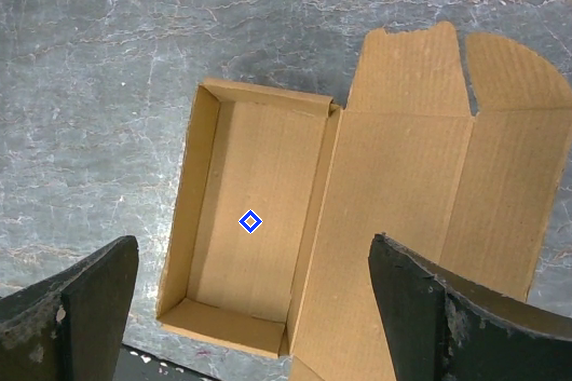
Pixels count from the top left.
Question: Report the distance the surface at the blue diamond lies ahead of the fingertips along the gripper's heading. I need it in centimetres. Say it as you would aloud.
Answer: twelve centimetres

